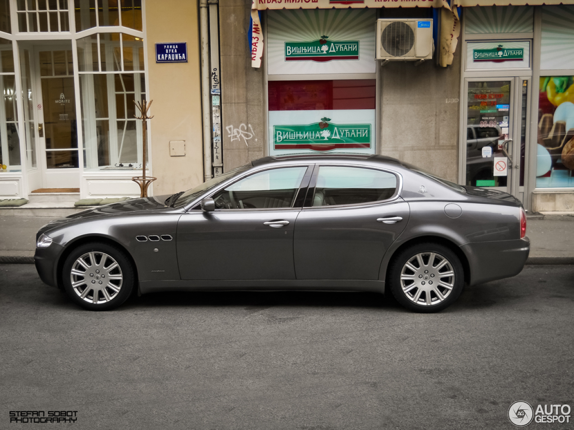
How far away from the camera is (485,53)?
36.2ft

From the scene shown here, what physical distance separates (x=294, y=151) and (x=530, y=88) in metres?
4.36

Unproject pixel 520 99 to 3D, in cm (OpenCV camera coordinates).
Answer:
(414, -205, 1100)

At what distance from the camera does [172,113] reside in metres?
11.2

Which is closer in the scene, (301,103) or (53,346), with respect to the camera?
(53,346)

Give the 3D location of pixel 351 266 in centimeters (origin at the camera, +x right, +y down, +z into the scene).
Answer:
(62, 49, 598)

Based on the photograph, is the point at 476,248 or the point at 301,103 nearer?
the point at 476,248

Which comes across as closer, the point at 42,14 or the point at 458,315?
the point at 458,315

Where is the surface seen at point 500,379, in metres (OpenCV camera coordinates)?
(1.51, 1.16, 4.40)

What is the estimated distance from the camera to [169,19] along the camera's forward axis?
36.2 feet

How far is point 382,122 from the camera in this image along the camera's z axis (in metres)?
11.1

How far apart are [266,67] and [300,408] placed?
815 centimetres

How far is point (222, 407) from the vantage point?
3982 mm

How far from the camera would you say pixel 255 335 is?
5391mm

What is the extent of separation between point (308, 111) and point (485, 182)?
3.47 m

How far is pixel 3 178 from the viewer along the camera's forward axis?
11641 mm

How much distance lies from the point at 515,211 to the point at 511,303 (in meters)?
1.01

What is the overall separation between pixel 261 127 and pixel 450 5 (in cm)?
384

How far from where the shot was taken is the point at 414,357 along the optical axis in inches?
190

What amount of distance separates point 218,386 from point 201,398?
0.68ft

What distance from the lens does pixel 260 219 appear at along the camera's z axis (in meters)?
5.98
